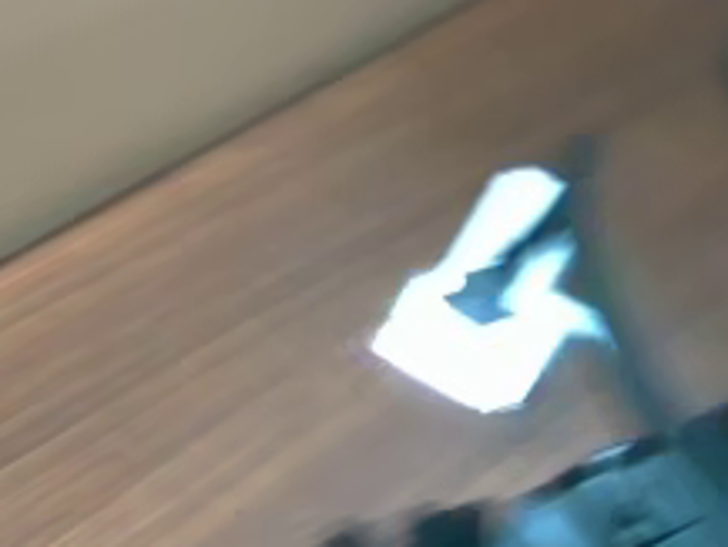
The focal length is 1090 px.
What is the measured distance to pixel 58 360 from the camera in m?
0.504

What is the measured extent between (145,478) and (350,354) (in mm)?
121

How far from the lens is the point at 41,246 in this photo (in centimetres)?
54.7

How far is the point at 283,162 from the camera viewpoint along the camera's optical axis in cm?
61.6

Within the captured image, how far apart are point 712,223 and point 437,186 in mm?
152

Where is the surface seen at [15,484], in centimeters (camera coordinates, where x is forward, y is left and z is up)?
(45.8, 15.4, -9.3)

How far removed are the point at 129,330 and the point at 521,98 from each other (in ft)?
0.958

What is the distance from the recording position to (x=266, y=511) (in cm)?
47.3

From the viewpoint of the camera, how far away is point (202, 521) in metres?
0.463

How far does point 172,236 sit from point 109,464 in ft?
0.464

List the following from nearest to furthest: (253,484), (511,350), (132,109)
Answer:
(511,350) → (253,484) → (132,109)

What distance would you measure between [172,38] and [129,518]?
23.9cm

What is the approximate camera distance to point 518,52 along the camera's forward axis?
0.712 meters

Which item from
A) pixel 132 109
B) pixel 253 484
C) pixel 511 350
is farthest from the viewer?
pixel 132 109

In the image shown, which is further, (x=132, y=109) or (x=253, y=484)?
(x=132, y=109)

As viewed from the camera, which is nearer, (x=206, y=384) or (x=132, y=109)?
(x=206, y=384)

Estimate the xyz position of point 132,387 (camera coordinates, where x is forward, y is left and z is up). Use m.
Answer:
(0.502, 0.110, -0.054)

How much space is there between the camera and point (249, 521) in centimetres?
46.8

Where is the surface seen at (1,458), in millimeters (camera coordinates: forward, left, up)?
(465, 162, -82)

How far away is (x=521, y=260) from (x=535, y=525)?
0.064 metres

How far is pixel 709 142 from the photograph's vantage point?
26.96 inches

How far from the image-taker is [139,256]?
55.3 centimetres
